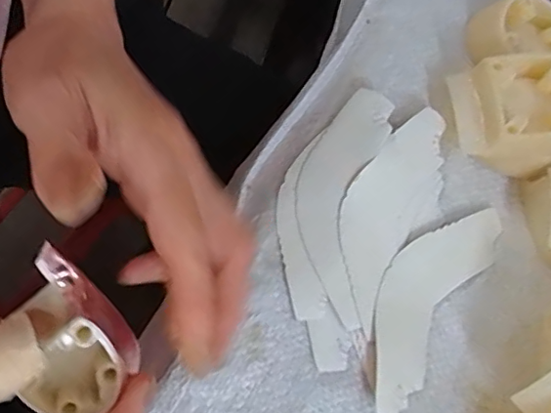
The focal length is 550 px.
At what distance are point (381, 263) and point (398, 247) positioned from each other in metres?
0.013

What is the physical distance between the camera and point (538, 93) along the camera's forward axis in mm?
292

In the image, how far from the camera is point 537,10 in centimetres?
32.1

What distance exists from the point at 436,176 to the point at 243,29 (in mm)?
419

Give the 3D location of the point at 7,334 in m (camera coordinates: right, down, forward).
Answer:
(-0.079, 0.037, 0.153)

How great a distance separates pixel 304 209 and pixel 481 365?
0.114 m

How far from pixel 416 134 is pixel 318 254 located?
3.18 inches

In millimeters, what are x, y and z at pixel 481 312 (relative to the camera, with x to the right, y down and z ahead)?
(100, 52, 292)

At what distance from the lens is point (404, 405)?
0.267 m

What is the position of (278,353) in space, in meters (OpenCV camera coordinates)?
(0.000, 0.068, 0.259)

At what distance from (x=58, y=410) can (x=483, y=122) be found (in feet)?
0.760

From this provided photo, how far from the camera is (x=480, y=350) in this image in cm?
28.7

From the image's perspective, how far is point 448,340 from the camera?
0.932 ft

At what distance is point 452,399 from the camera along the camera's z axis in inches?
10.95

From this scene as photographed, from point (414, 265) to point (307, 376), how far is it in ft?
0.252

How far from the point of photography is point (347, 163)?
0.915 feet

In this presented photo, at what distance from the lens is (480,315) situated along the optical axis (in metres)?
0.292

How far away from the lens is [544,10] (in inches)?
12.58
